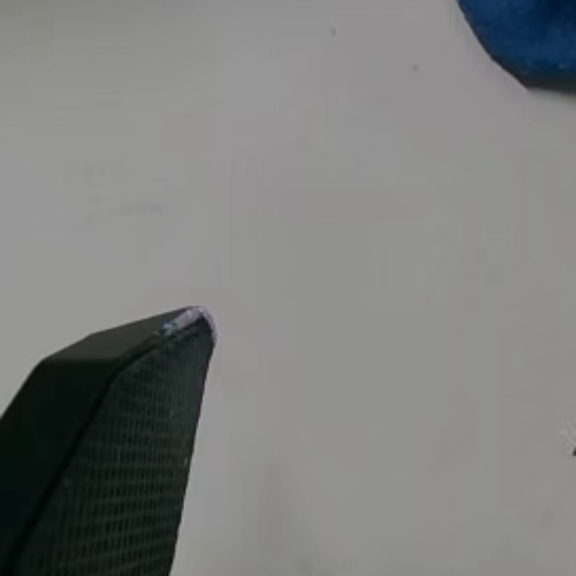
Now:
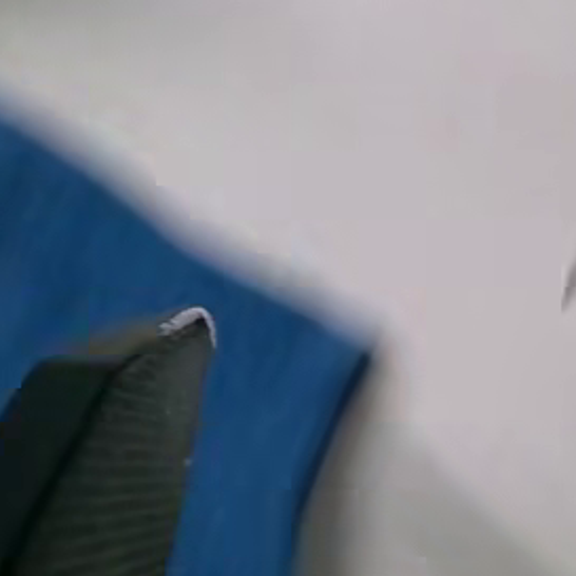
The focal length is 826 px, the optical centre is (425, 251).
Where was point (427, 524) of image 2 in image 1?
out of view
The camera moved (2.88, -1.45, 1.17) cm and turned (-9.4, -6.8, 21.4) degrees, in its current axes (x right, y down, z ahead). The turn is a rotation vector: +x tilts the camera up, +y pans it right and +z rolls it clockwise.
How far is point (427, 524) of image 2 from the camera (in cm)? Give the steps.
Same point in image 1: out of view, so can't triangulate
Depth ≈ 14.4 cm
